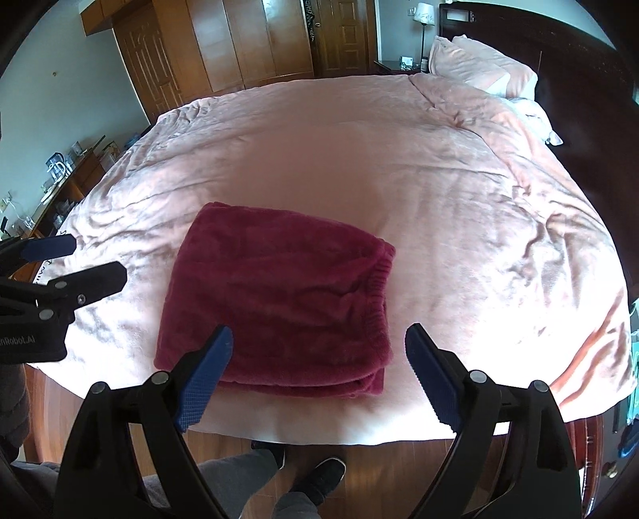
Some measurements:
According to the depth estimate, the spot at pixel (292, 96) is 1056 millimetres from the camera.
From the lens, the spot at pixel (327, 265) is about 299 millimetres away.
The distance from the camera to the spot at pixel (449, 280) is 347 millimetres.
